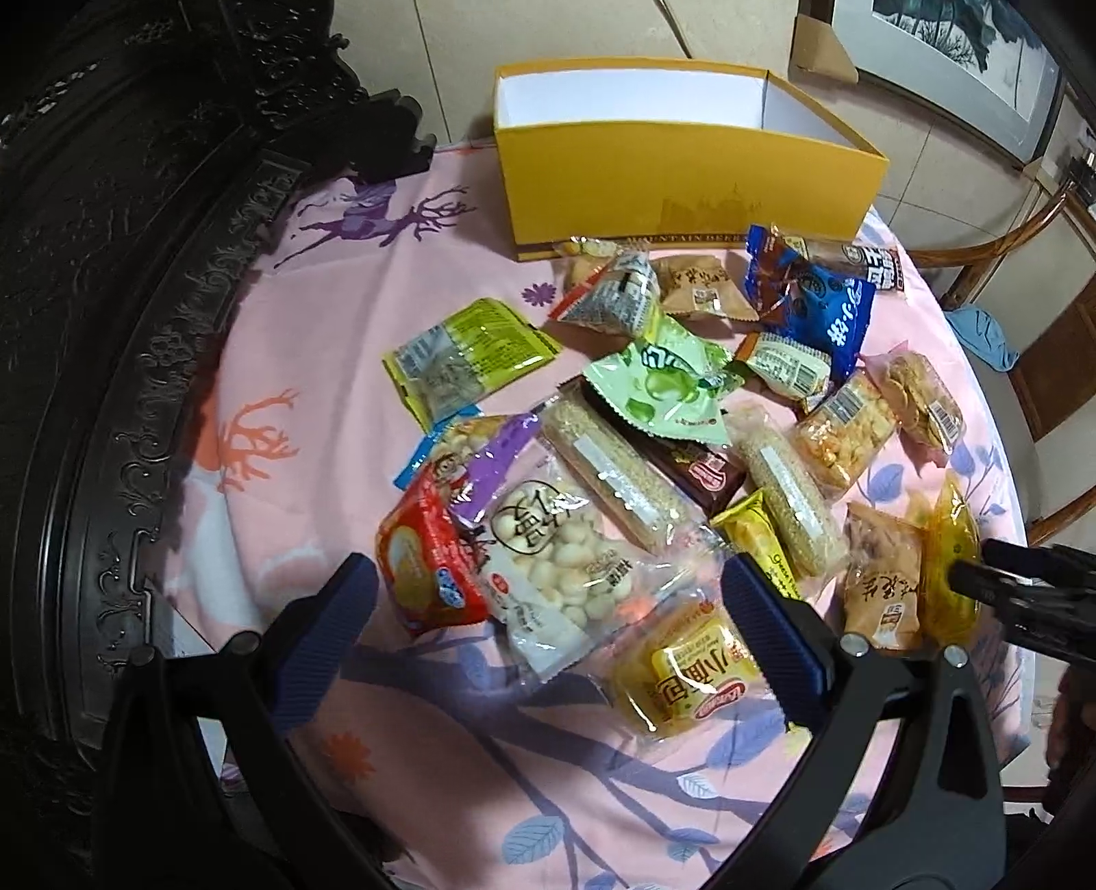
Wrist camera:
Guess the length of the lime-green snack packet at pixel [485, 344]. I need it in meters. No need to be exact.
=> 0.10 meters
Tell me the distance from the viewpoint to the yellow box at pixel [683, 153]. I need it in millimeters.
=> 234 millimeters
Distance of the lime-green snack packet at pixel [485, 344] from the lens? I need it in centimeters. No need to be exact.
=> 27 centimeters
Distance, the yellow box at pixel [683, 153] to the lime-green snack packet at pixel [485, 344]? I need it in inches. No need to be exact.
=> 8 inches
